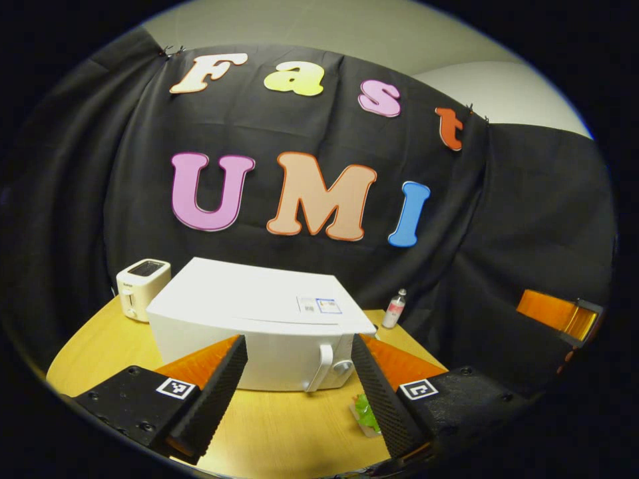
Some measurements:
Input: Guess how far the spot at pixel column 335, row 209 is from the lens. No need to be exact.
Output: 28 in
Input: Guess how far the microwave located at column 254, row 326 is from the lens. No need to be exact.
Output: 11 in
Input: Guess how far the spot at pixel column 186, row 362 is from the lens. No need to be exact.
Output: 3 in
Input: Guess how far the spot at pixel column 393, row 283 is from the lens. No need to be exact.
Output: 32 in
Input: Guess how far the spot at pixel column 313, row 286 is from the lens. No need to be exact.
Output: 18 in
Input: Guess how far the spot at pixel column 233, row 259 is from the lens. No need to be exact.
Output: 27 in
